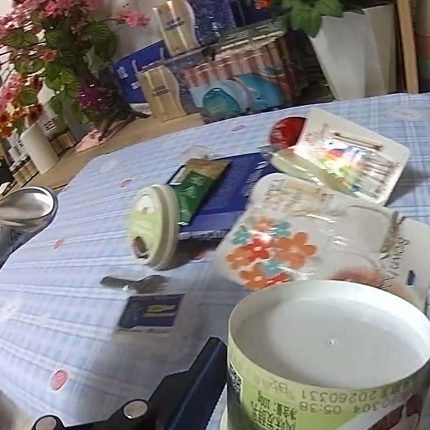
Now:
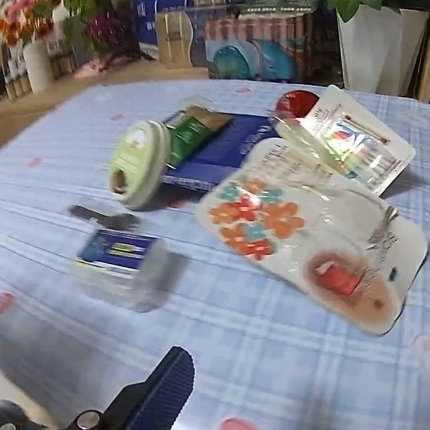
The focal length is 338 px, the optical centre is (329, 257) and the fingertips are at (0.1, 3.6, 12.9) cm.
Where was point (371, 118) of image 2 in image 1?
[359, 129]
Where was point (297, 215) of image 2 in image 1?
[307, 242]
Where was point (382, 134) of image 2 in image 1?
[373, 141]
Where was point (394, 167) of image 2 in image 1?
[393, 170]
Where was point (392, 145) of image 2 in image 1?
[385, 150]
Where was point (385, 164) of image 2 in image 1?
[383, 170]
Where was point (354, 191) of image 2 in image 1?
[357, 206]
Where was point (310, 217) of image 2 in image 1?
[320, 242]
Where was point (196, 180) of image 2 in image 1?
[209, 230]
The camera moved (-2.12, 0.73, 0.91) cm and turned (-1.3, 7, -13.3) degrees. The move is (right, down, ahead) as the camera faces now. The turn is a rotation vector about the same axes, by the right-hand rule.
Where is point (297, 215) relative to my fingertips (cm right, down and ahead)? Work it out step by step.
Match in image 1: (307, 242)
Lens distortion: small
With the camera's turn undone = (307, 242) rotated by (1.3, -7, 13.3) degrees = (270, 225)
Shift in x = 270 - 297 = -27 px
Pixels from centre = 270 - 329 = -59 px
Depth = (focal length · move right - pixels from centre · move ahead) / shift = (338 · (-2.12) - (-59) · 0.91) / (-27) = (-716.56 - (-53.69)) / (-27) = -662.87 / (-27) = 24.6 cm
Right of the camera = (x - centre x) · depth / focal length = (297 - 329) · 24.6 / 338 = -2.3 cm
Down from the camera = (y - centre y) · depth / focal length = (215 - 257) · 24.6 / 338 = -3.1 cm
From the fingertips = (right, down, depth) - fingertips = (-2.3, -3.1, 24.6) - (0.1, 3.6, 12.9) = (-2.4, -6.7, 11.7) cm
Would the fingertips close on that exact spot? no
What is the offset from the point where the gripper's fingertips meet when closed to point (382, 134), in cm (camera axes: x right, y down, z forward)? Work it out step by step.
Match in image 1: (373, 141)
Lens distortion: small
With the camera's turn undone = (373, 141) rotated by (1.3, -7, 13.3) degrees = (358, 142)
Shift in x = 358 - 382 = -24 px
Pixels from centre = 358 - 329 = 29 px
Depth = (focal length · move right - pixels from centre · move ahead) / shift = (338 · (-2.12) - 29 · 0.91) / (-24) = (-716.56 - 26.39) / (-24) = -742.95 / (-24) = 31.0 cm
Right of the camera ≈ 5.2 cm
Down from the camera ≈ -12.0 cm
From the fingertips = (right, down, depth) - fingertips = (5.2, -12.0, 31.0) - (0.1, 3.6, 12.9) = (5.1, -15.6, 18.1) cm
Would the fingertips close on that exact spot? no
